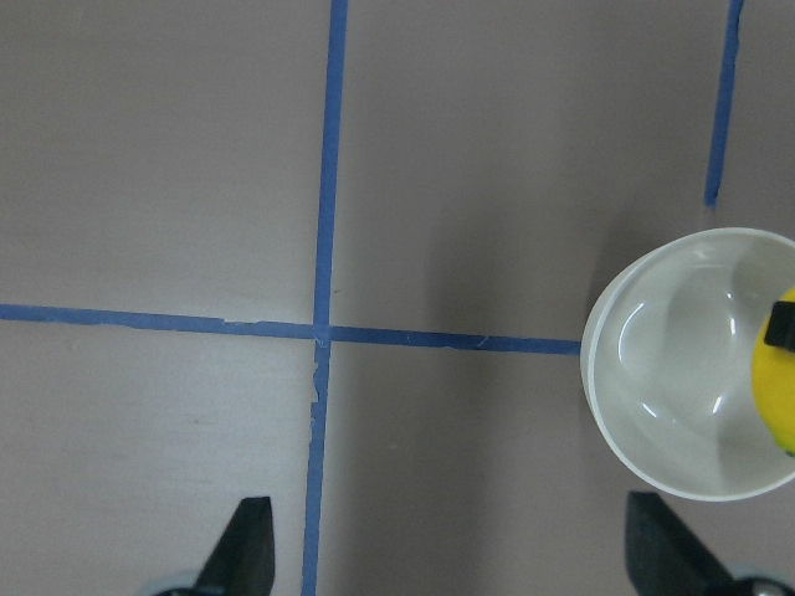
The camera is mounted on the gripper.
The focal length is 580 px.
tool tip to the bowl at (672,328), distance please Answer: 10.9 in
